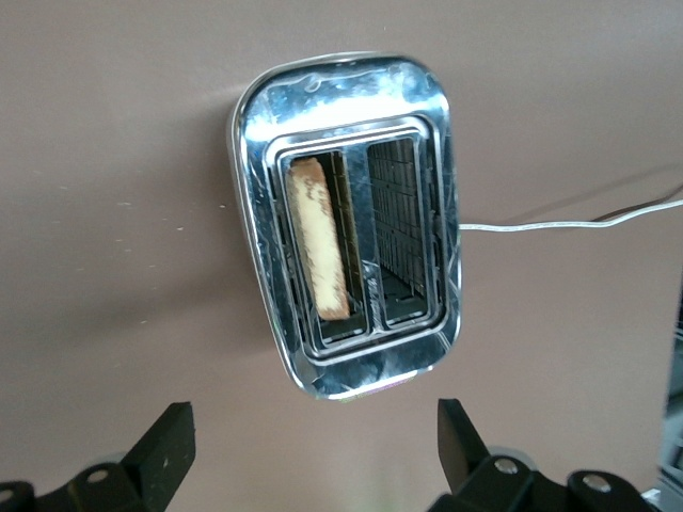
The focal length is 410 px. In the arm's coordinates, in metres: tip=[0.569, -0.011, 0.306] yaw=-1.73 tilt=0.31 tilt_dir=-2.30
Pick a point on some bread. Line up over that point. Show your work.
Bread: pixel (306, 187)
Spot straight below the gripper: (275, 293)
Gap right in the image ≈ 0.026 m
Gap up in the image ≈ 0.071 m
Image right, in the arm's axes = (cos(yaw), sin(yaw)) = (cos(-1.73), sin(-1.73)) = (-0.159, -0.987)
Image up, in the arm's axes = (-sin(yaw), cos(yaw)) = (0.987, -0.159)
Move = gap right × image right + gap up × image up = 0.026 × (-0.159, -0.987) + 0.071 × (0.987, -0.159) = (0.066, -0.037) m
Goal = tip + move = (0.569, -0.011) + (0.066, -0.037) = (0.635, -0.048) m
Length of the move = √(0.066² + (-0.037)²) = 0.076 m
Lined up already (within 0.02 m)? 0.076 ≥ 0.02, so no
